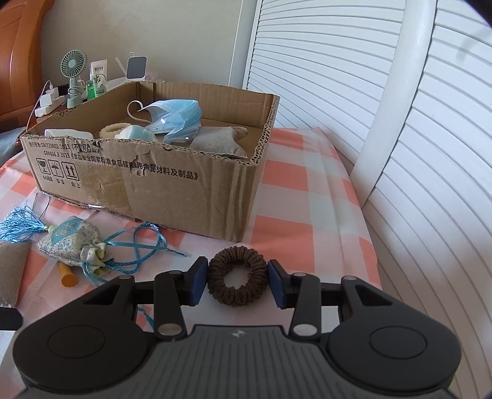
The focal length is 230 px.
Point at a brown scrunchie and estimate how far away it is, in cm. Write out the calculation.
Location: (223, 262)
Endpoints: (237, 246), (237, 306)
Size in the image = 306 - 246 = 60 px
Real size ≈ 3.9 cm
Depth = focal length * real size / size in the image = 230 * 3.9 / 60 = 14.9 cm
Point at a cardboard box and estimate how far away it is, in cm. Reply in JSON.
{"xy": [169, 186], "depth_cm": 15.7}
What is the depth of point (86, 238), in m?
0.148
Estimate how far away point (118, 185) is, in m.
0.166
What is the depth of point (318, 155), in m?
0.338
